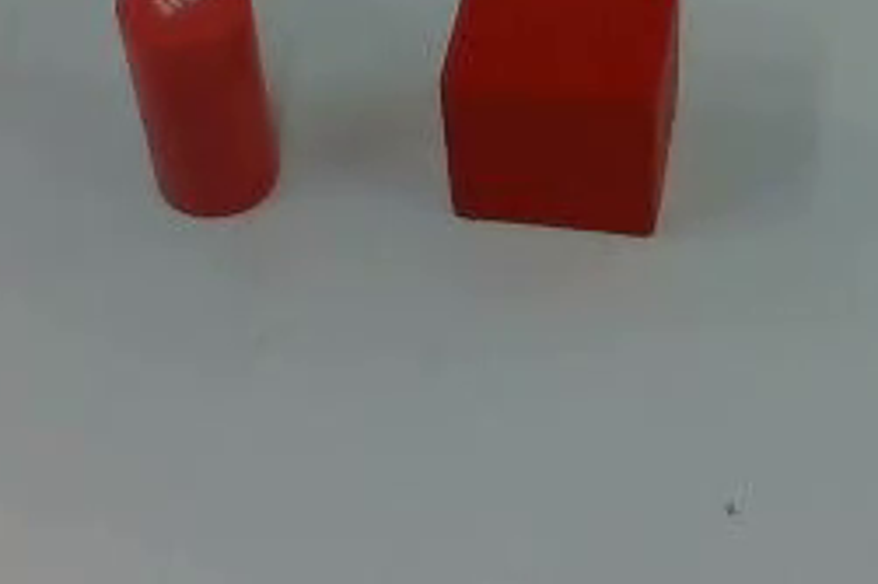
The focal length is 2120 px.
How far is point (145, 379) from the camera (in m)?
0.47
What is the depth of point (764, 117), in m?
0.52
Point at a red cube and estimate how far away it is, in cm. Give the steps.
Position in the image: (561, 40)
Endpoints: (446, 72), (672, 94)
Span in the image = √((672 - 446)² + (94 - 72)²) = 227 px
True span ≈ 4.9 cm
Distance from the camera = focal length · true span / span in the image = 2120 · 4.9 / 227 = 45.8 cm
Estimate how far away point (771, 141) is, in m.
0.51
